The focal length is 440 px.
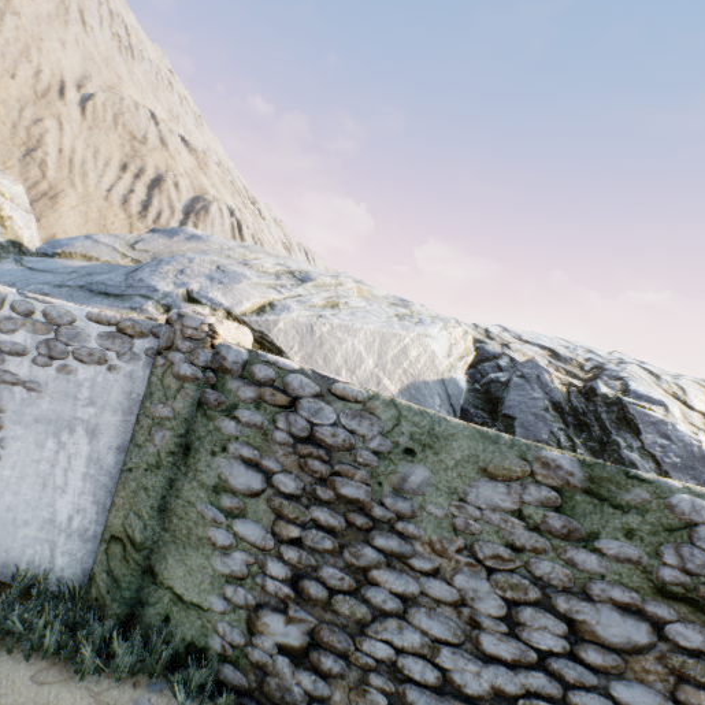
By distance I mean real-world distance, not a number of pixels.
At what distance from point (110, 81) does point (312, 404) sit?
55210mm

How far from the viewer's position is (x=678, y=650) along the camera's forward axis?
3146 millimetres

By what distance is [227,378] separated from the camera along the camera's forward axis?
426cm

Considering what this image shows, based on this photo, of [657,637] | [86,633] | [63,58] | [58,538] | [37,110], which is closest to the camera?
[657,637]

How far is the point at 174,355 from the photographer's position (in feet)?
14.4

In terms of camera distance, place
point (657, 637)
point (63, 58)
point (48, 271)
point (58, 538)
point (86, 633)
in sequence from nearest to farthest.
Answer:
point (657, 637) < point (86, 633) < point (58, 538) < point (48, 271) < point (63, 58)

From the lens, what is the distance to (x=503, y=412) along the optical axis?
6.66 meters

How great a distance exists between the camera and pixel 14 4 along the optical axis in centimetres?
3917

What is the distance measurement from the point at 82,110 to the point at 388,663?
1812 inches

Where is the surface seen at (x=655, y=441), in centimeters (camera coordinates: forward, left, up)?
(570, -392, -116)

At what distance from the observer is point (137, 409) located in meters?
4.57

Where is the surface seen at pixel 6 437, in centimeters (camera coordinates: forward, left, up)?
(457, 364, -90)

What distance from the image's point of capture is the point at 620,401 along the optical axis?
6.40 meters

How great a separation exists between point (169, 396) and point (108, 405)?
2.56ft

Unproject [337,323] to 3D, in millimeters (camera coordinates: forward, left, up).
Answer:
(6682, 233, 433)

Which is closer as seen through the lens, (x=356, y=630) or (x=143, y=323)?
(x=356, y=630)

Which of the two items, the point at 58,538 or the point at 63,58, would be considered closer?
the point at 58,538

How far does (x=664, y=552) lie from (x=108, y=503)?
5.01 metres

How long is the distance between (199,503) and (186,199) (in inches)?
1413

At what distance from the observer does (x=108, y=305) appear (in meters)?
5.91

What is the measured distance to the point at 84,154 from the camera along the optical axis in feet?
104

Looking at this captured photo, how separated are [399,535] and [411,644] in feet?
2.79

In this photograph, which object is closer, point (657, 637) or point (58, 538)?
point (657, 637)
